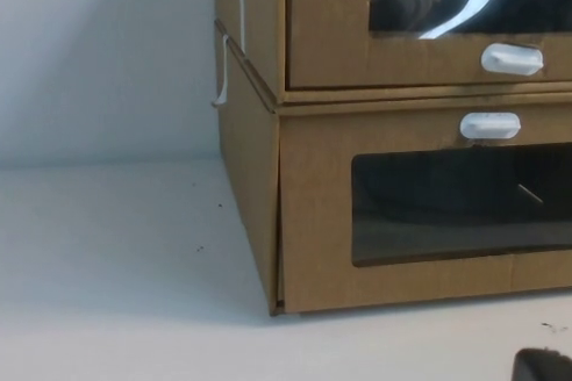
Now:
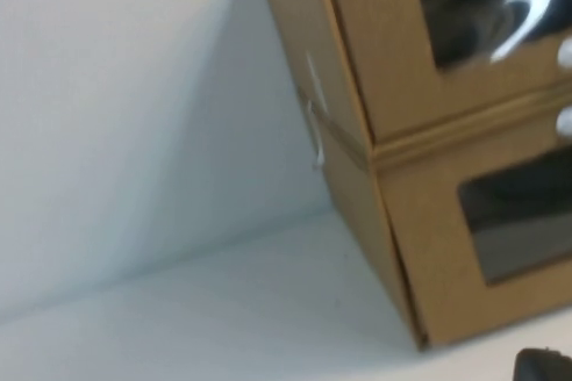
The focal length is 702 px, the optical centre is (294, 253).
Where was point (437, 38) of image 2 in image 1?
[376, 0]
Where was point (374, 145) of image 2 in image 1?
[287, 91]
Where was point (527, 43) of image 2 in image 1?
[458, 35]
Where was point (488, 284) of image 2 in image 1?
[355, 264]
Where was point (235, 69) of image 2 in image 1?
out of view
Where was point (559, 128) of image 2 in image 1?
[462, 129]
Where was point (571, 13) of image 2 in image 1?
[506, 19]
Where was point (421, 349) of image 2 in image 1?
[273, 314]
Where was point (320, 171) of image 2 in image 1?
[216, 111]
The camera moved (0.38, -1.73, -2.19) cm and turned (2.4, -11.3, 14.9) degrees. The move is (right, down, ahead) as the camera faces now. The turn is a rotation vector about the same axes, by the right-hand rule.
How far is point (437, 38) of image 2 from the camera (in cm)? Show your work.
Same point in image 1: (376, 0)
Lens distortion: small
Corrected for the turn = (376, 0) rotated by (-2.4, 11.3, -14.9) degrees = (451, -6)
Shift in y = -6 - 38 = -44 px
Pixels from centre = -6 - 253 = -259 px
Depth = (focal length * move down - pixels from centre * move ahead) / shift = (702 * (-1.73) - (-259) * (-2.19)) / (-44) = (-1214.46 - 567.21) / (-44) = -1781.67 / (-44) = 40.5 cm
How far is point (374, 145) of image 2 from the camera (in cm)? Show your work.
Same point in image 1: (287, 91)
Lens distortion: small
Corrected for the turn = (287, 91) rotated by (-2.4, 11.3, -14.9) degrees = (387, 109)
Shift in y = 109 - 145 = -36 px
Pixels from centre = 109 - 253 = -144 px
Depth = (focal length * move down - pixels from centre * move ahead) / shift = (702 * (-1.73) - (-144) * (-2.19)) / (-36) = (-1214.46 - 315.36) / (-36) = -1529.82 / (-36) = 42.5 cm
